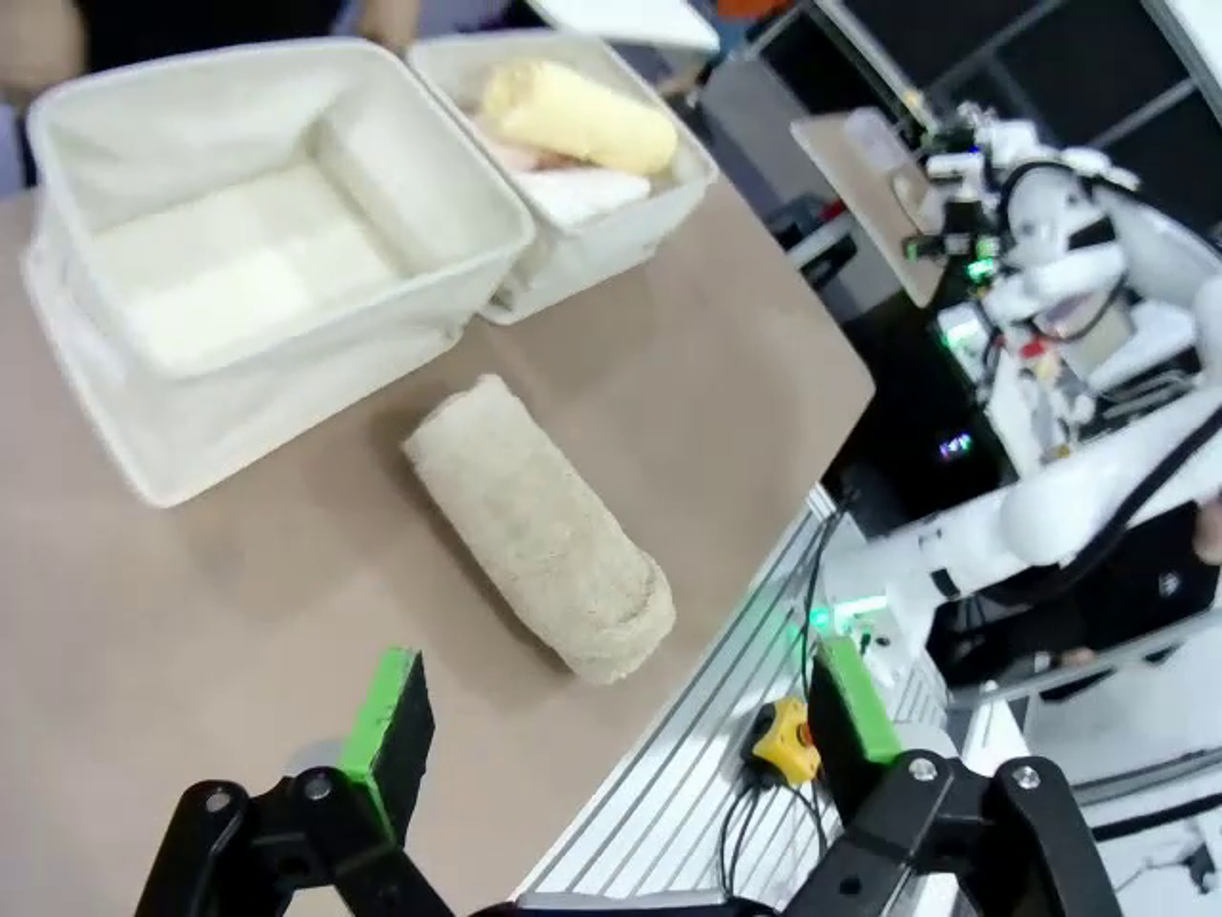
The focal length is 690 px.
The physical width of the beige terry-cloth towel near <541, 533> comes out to 8.7 cm.
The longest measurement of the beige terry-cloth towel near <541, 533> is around 20.3 cm.
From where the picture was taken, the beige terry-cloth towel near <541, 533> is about 42.0 cm away.
